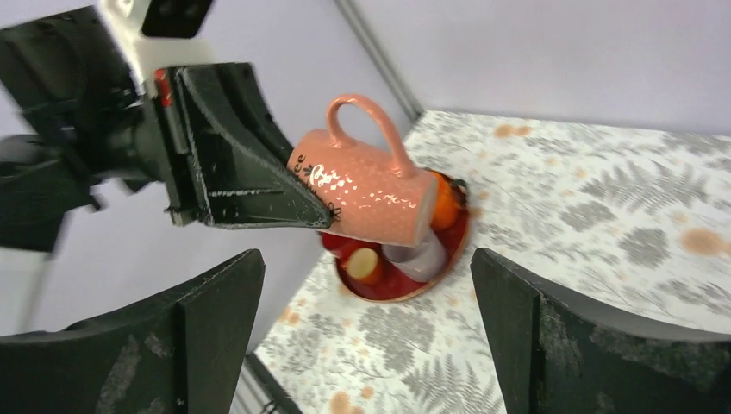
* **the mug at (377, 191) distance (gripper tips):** 0.076 m
